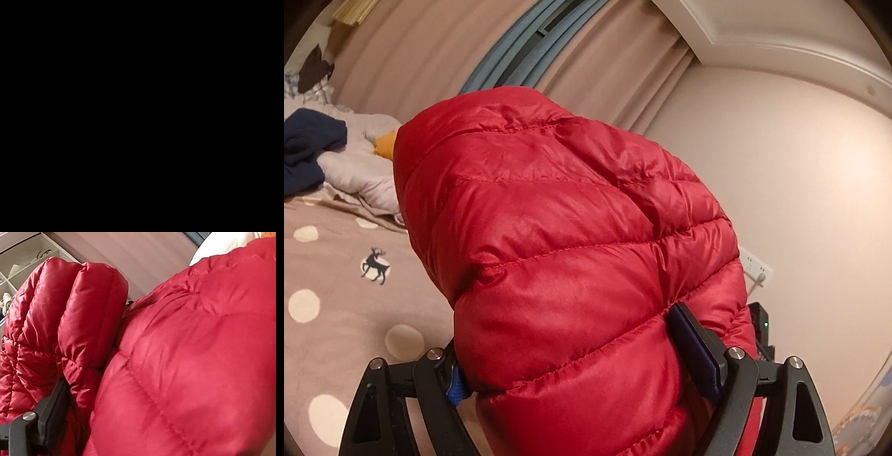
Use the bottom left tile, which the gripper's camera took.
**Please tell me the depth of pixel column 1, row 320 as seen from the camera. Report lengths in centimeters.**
121.2

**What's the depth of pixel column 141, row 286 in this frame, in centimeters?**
165.7

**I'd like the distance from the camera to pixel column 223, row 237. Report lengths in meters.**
0.546

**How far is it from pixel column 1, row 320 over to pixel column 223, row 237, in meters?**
1.756

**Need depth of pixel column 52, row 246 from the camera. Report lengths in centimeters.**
166.9

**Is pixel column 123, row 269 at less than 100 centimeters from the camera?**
nope

